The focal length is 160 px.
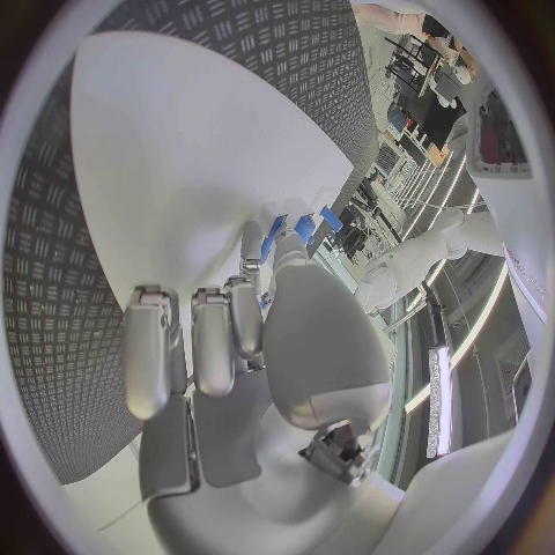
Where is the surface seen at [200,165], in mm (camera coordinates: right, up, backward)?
(-34, 42, -62)

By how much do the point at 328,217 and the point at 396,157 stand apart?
2784 mm

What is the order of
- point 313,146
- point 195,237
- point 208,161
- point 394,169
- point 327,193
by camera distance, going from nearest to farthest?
point 208,161
point 195,237
point 313,146
point 327,193
point 394,169

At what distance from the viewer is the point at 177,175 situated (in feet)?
0.18

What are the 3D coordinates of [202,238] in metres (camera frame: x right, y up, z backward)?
(-0.045, 0.020, -0.094)

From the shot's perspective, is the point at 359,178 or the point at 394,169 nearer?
the point at 359,178

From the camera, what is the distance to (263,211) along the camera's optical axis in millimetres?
128

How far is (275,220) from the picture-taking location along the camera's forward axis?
13.1 centimetres

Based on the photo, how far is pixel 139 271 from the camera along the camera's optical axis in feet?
0.22

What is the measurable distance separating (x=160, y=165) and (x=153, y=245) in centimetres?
3.4

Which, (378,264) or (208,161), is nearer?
(208,161)

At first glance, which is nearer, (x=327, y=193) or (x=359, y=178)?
(x=327, y=193)

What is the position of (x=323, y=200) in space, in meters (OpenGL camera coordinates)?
(0.084, 0.101, -0.239)

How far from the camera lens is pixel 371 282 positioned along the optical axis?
0.37 m

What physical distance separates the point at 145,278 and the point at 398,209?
11.925ft

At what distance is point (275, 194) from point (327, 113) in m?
0.08

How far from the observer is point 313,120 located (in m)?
0.10

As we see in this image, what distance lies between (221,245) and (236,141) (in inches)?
2.49

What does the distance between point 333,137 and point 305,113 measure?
2.69 inches

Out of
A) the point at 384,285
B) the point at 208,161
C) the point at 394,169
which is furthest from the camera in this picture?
the point at 394,169

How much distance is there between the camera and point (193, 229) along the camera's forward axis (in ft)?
0.27

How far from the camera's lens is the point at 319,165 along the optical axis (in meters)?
0.15

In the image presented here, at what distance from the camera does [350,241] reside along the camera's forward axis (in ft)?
5.72
